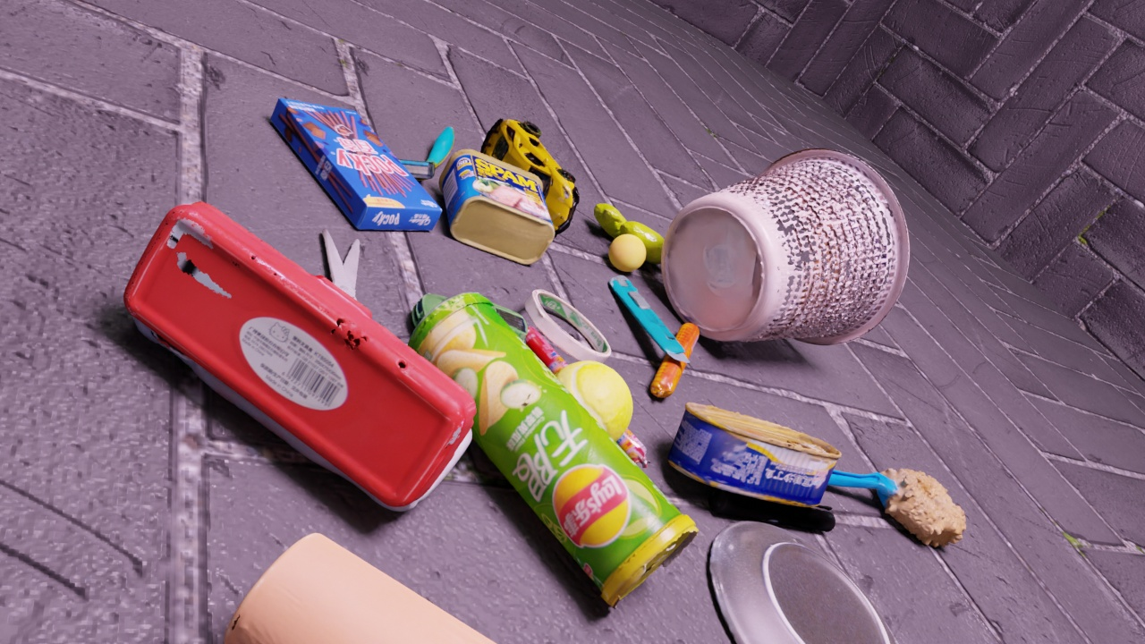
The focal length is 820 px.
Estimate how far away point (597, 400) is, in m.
0.558
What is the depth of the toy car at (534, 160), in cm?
86.5
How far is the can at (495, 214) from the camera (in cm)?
78.0
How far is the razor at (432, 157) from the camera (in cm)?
83.1
